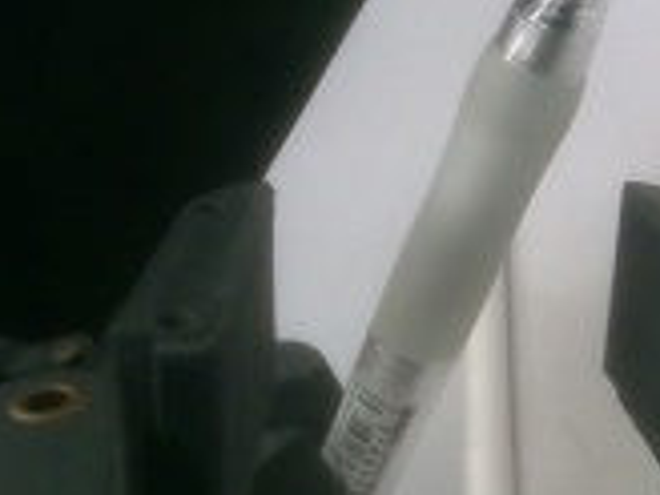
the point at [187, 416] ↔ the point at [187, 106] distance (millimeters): 1170
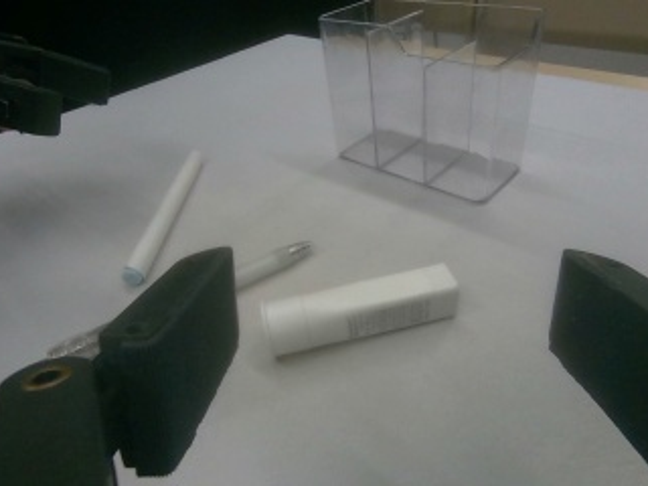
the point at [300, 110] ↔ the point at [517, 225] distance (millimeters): 255
